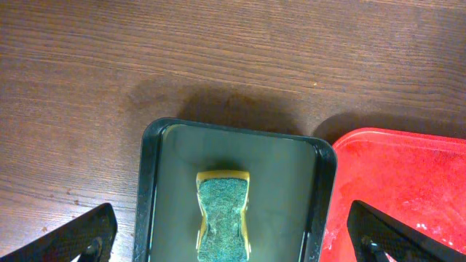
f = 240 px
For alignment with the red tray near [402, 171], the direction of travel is right.
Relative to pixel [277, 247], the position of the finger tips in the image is higher.
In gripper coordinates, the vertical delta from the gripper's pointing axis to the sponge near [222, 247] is 14 cm down.
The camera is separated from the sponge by 24 cm.
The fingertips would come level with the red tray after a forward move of 15 cm.
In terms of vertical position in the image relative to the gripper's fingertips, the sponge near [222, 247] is further down.
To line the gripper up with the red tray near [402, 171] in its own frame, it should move 19 cm right and 8 cm down.
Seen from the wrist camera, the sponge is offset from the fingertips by 1 cm left.
